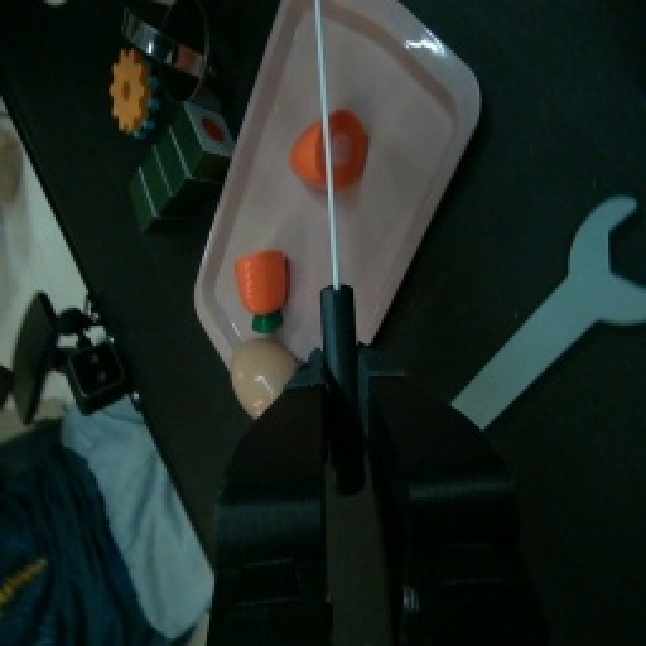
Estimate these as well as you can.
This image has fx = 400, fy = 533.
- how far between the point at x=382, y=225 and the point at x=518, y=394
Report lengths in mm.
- 101 mm
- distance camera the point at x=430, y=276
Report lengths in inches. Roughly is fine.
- I'd estimate 9 in.
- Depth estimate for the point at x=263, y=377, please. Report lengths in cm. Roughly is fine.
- Depth: 25 cm.
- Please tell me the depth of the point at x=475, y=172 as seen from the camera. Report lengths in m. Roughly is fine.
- It's 0.21 m away.
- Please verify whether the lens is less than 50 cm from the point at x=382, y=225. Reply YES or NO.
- YES
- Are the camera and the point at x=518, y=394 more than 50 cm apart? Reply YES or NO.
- NO
